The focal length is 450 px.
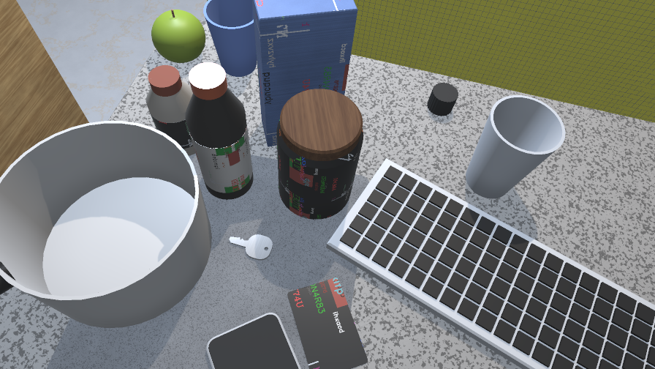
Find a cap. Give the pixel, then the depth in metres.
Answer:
(442,99), 0.559 metres

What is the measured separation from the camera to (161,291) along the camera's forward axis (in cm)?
38.7

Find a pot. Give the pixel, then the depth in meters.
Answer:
(104, 223), 0.464 meters

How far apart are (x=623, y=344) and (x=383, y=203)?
263mm

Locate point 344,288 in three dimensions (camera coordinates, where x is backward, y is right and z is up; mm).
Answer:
(-452, 17, -104)

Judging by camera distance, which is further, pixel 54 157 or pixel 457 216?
pixel 457 216

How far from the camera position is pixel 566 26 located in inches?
25.49

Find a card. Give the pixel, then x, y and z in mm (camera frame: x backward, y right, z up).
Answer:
(327, 326), at (-430, 0, -136)

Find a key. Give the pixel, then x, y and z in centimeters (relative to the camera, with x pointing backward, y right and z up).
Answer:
(255, 246), at (-46.5, -7.4, -6.4)

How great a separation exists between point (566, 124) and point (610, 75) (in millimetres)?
191

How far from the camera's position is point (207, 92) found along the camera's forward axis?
0.366 m

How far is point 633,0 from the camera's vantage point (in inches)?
23.41

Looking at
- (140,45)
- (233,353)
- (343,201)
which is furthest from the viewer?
(140,45)

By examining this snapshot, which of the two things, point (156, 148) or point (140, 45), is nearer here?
point (156, 148)

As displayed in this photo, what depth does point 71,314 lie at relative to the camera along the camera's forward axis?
377 millimetres

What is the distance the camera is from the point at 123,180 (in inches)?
19.38

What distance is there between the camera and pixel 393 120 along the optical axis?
1.871ft

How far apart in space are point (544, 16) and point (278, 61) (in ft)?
1.430

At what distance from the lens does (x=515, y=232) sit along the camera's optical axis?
0.484 meters

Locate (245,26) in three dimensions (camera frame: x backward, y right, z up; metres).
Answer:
(-0.515, -0.093, 0.180)

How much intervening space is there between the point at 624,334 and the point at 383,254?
24.1cm
